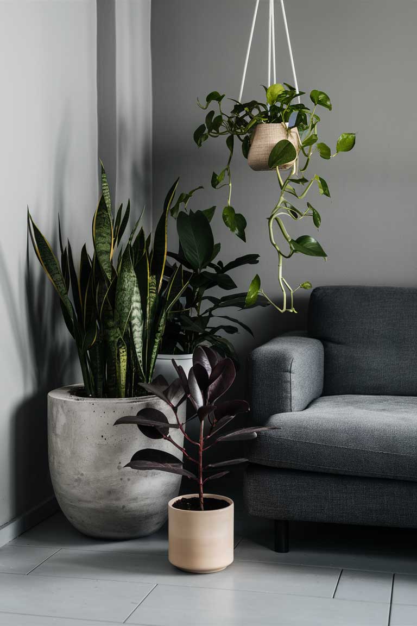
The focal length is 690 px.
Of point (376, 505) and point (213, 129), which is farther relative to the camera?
point (213, 129)

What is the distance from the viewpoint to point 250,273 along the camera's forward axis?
3232 millimetres

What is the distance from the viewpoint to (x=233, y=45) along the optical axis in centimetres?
320

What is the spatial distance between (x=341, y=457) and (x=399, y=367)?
815 millimetres

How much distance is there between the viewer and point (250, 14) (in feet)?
10.4

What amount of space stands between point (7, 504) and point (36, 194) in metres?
1.09

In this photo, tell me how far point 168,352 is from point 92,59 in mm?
1294

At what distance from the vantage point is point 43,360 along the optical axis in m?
2.57

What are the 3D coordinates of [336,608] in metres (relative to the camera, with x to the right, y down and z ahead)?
(0.34, 0.78, 1.83)

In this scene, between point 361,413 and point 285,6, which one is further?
point 285,6

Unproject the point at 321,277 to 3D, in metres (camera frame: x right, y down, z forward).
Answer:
(0.52, -0.16, 3.17)

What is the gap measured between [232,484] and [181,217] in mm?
1173

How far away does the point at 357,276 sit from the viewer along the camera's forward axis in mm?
3141

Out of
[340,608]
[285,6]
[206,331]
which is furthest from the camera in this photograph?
[285,6]

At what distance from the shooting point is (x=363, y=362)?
9.20ft

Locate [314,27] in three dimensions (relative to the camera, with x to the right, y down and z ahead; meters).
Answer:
(0.48, -1.29, 3.12)

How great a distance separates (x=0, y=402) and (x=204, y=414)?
741mm

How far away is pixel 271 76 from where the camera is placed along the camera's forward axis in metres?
3.14

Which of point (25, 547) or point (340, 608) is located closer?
point (340, 608)

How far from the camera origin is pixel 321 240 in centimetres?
317

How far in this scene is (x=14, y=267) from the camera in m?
2.37

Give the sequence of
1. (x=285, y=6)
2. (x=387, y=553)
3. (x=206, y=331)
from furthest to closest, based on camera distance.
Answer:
(x=285, y=6) > (x=206, y=331) > (x=387, y=553)

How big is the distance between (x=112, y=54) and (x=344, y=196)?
1192 mm
